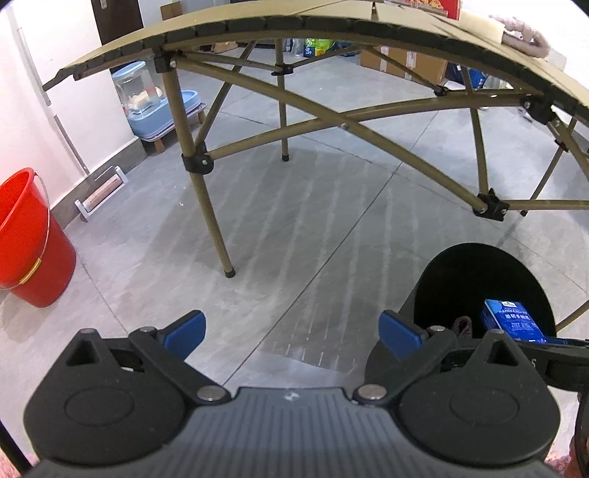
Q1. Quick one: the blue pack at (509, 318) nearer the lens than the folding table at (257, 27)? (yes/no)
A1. No.

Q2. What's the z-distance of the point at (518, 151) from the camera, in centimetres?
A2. Approximately 92.2 cm.

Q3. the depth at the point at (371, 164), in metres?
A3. Approximately 0.818 m.

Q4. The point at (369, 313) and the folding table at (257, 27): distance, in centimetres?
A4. Approximately 51.9 cm.

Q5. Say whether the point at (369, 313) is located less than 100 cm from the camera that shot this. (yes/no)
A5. Yes.

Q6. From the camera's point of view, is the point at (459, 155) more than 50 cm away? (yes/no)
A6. Yes.

